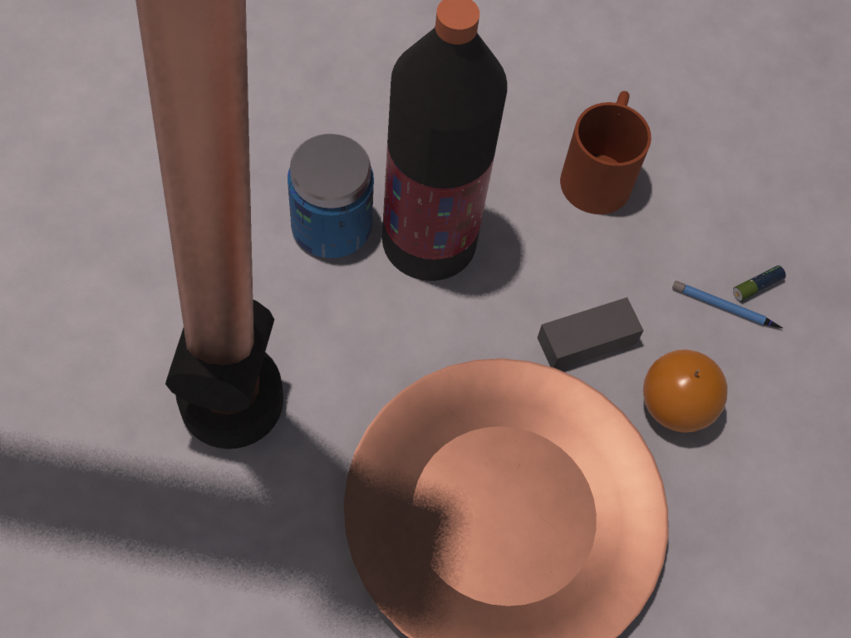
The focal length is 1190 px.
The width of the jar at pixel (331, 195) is 7 cm.
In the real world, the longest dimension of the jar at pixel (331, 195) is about 11 cm.
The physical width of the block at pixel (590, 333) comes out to 4 cm.
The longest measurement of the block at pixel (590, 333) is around 9 cm.
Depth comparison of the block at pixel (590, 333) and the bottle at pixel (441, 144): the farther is the block.
